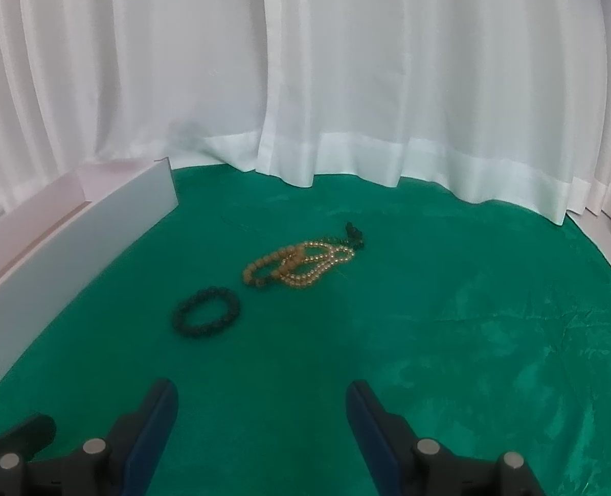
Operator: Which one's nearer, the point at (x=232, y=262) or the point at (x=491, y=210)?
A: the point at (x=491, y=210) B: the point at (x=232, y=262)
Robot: B
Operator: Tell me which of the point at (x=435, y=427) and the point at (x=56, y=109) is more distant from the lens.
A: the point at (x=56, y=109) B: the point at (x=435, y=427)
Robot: A
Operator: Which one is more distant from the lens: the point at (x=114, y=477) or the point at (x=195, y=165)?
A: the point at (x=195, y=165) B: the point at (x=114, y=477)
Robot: A
